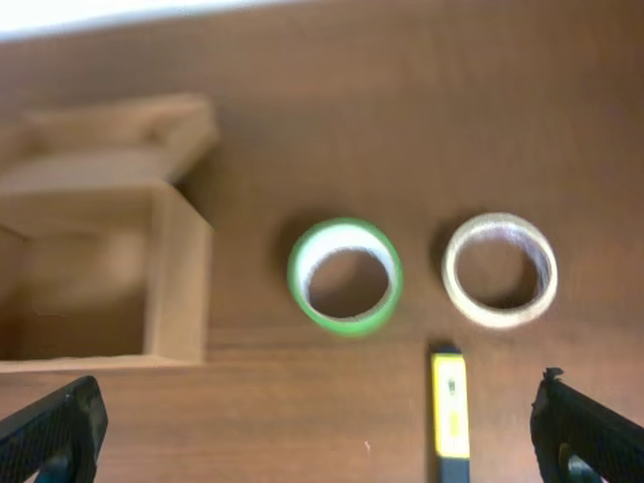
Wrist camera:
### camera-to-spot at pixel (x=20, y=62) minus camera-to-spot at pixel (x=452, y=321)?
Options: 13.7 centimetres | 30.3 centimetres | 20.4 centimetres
13.7 centimetres

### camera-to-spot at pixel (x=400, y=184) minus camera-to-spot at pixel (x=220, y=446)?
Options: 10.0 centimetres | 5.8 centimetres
5.8 centimetres

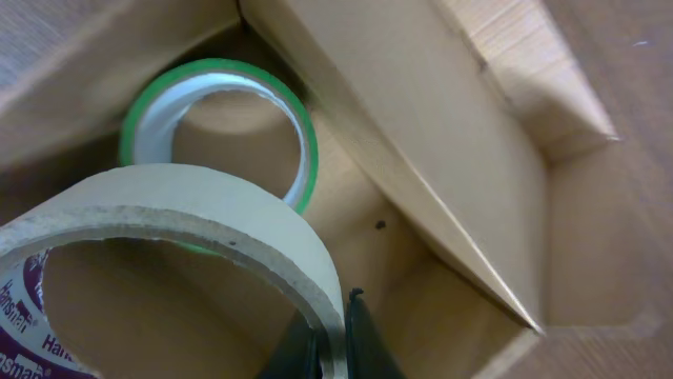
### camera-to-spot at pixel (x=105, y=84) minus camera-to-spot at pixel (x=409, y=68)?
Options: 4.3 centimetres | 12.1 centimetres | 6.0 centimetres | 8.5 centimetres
4.3 centimetres

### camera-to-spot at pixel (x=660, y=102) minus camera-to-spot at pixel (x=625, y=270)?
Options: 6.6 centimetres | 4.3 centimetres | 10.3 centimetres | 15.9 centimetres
10.3 centimetres

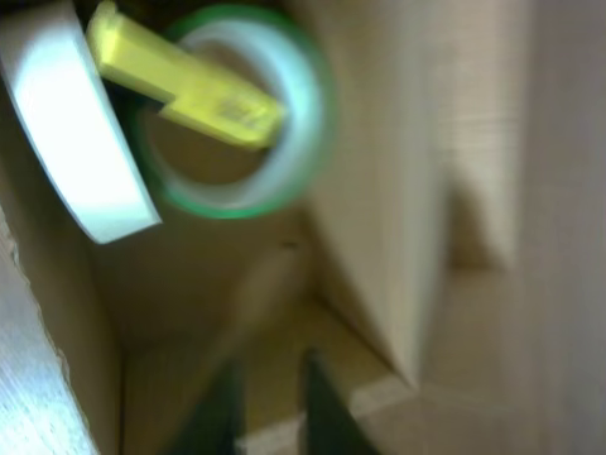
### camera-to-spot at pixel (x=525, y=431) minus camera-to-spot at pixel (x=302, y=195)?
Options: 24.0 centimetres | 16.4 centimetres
16.4 centimetres

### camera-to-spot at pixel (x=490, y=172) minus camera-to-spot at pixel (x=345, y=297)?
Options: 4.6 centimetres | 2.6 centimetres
4.6 centimetres

